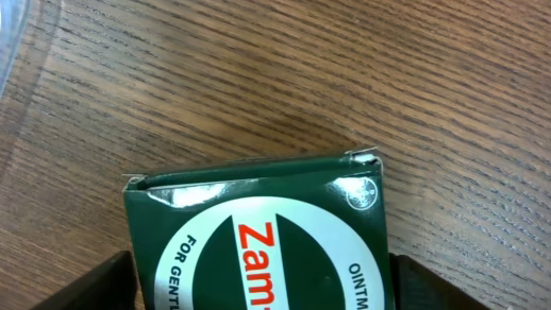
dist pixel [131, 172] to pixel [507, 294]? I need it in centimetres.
12.2 cm
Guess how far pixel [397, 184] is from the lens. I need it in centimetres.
10.5 cm
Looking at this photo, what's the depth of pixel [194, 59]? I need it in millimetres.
102 mm
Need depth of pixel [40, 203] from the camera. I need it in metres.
0.109 m
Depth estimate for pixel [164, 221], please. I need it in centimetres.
7.9 cm
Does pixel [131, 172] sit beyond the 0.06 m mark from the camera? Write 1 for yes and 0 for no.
1
